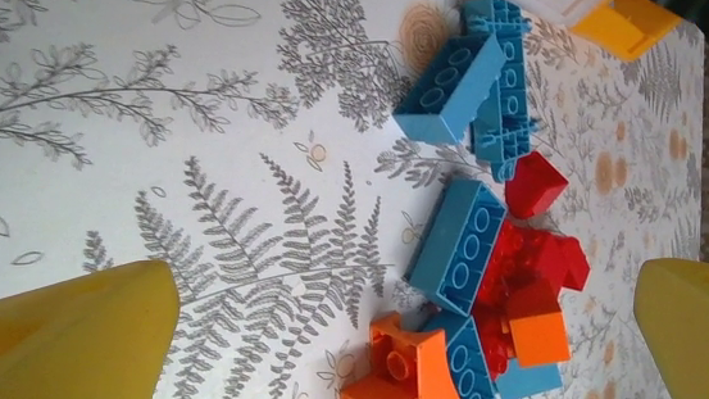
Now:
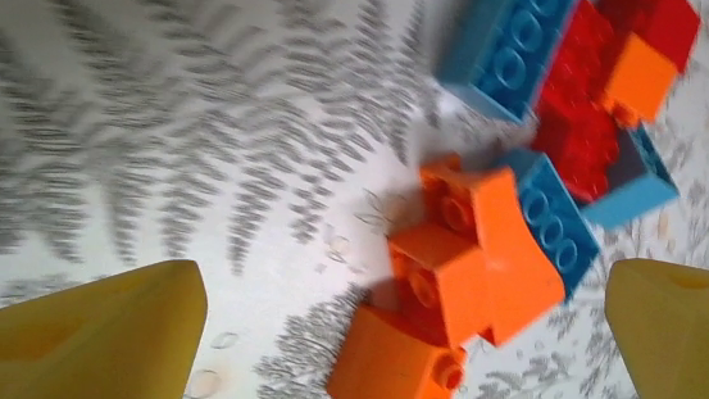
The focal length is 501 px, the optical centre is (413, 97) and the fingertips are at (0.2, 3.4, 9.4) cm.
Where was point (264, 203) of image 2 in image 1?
[252, 365]
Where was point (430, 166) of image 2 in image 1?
[378, 323]
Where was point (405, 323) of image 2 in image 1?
out of view
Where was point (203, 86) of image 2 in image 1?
[224, 270]
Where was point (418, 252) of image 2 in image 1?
out of view
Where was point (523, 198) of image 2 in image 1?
[451, 350]
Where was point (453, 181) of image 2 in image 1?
[397, 336]
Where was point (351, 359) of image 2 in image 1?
out of view
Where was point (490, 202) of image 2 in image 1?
[427, 356]
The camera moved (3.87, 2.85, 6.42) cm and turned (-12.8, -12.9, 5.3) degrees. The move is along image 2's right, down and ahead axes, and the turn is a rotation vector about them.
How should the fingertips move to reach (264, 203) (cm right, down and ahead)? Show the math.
In image 1: (252, 365)
Lens distortion: small
Without the rotation = (252, 365) rotated by (12.8, 12.9, -5.3) degrees = (396, 234)
Parallax in x = 396 − 264 = 132 px
Pixels from centre = 396 − 413 = -17 px
Depth = (focal length × move right − pixels from centre × move ahead) ÷ parallax = (501 × 3.87 − (-17) × 6.42) ÷ 132 = (1938.87 − (-109.14)) ÷ 132 = 2048.01 ÷ 132 = 15.5 cm
Right of the camera = (x − centre x) × depth ÷ focal length = (264 − 413) × 15.5 ÷ 501 = -4.6 cm
Down from the camera = (y − centre y) × depth ÷ focal length = (203 − 97) × 15.5 ÷ 501 = 3.3 cm
From the fingertips = (right, down, depth) − fingertips = (-4.6, 3.3, 15.5) − (0.2, 3.4, 9.4) = (-4.8, -0.1, 6.1) cm
Between the fingers? no
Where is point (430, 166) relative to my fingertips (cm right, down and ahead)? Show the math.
In image 1: (378, 323)
Lens distortion: small
Without the rotation = (378, 323) rotated by (12.8, 12.9, -5.3) degrees = (505, 198)
Parallax in x = 505 − 430 = 75 px
Pixels from centre = 505 − 413 = 92 px
Depth = (focal length × move right − pixels from centre × move ahead) ÷ parallax = (501 × 3.87 − 92 × 6.42) ÷ 75 = (1938.87 − 590.64) ÷ 75 = 1348.23 ÷ 75 = 18.0 cm
Right of the camera = (x − centre x) × depth ÷ focal length = (430 − 413) × 18.0 ÷ 501 = 0.6 cm
Down from the camera = (y − centre y) × depth ÷ focal length = (166 − 97) × 18.0 ÷ 501 = 2.5 cm
From the fingertips = (right, down, depth) − fingertips = (0.6, 2.5, 18.0) − (0.2, 3.4, 9.4) = (0.4, -0.9, 8.6) cm
Between the fingers? no
